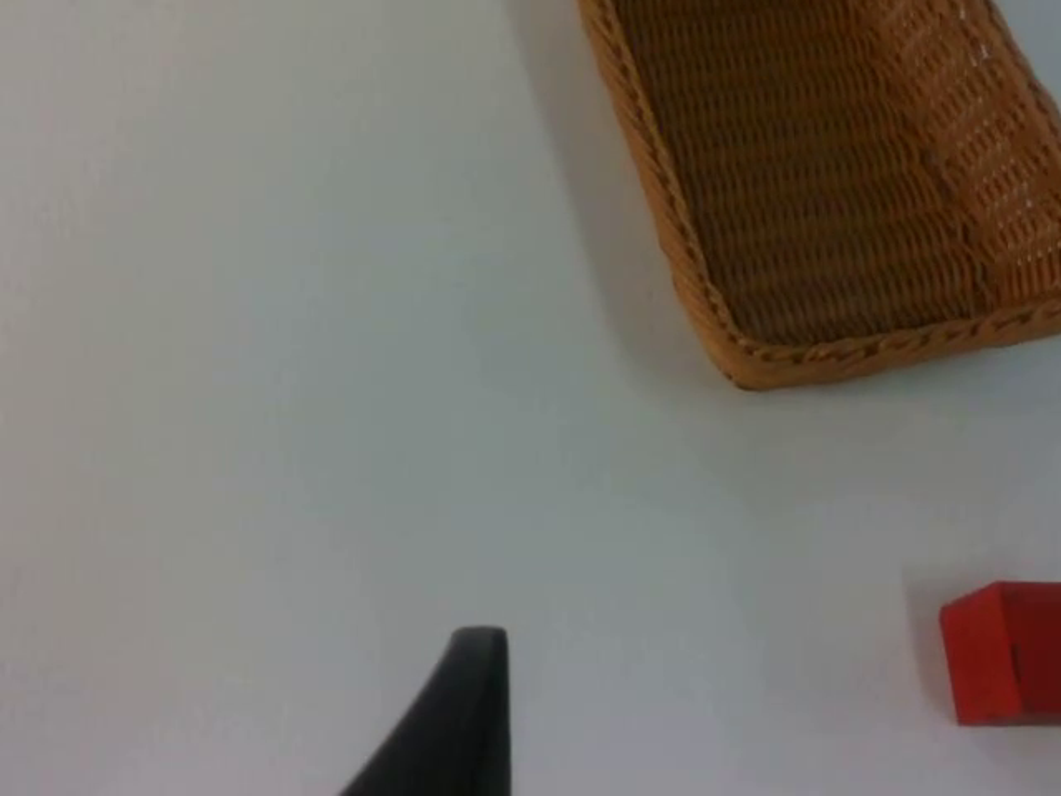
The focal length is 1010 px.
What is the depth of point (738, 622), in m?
0.417
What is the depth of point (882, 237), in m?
0.490
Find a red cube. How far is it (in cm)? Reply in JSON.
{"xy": [1003, 650], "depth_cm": 38.1}
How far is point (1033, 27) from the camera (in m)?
0.574
